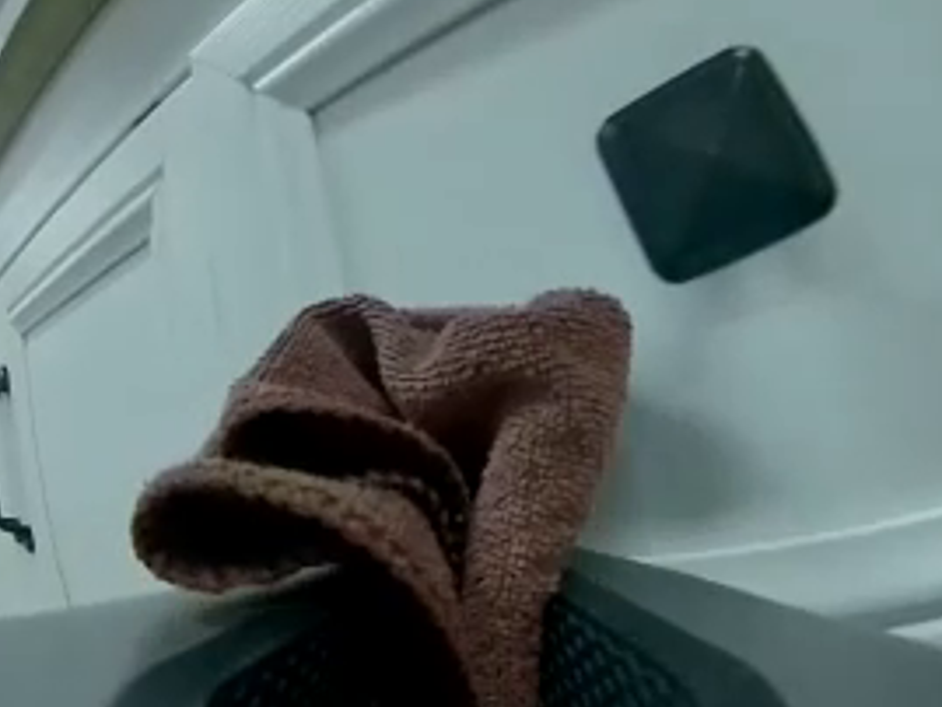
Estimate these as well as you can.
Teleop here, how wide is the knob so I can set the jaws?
About 3.1 centimeters across.

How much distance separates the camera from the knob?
I'd say 7.7 centimeters.

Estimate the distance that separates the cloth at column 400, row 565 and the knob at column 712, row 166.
~7.7 centimeters

